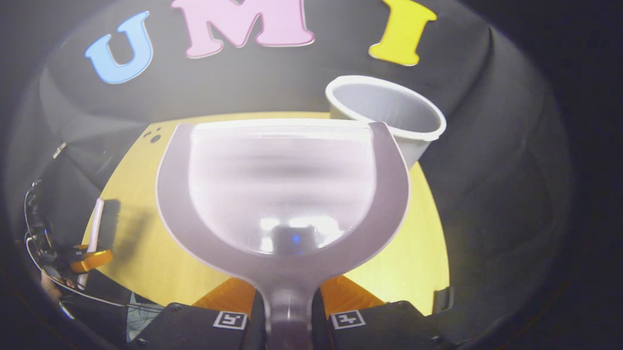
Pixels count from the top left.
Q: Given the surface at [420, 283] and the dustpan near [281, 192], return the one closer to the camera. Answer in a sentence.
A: That would be the dustpan near [281, 192].
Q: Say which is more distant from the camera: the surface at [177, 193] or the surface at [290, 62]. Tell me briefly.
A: Looks like the surface at [290, 62].
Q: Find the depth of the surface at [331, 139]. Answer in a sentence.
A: I'd say 6.8 inches.
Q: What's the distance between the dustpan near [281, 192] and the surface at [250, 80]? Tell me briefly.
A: Roughly 21.4 inches in a straight line.
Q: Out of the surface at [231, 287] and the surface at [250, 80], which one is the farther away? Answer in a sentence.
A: The surface at [250, 80] is more distant.
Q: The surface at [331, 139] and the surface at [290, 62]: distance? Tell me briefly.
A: Around 18.2 inches, point to point.
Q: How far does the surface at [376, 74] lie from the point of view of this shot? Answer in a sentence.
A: It's 19.6 inches away.
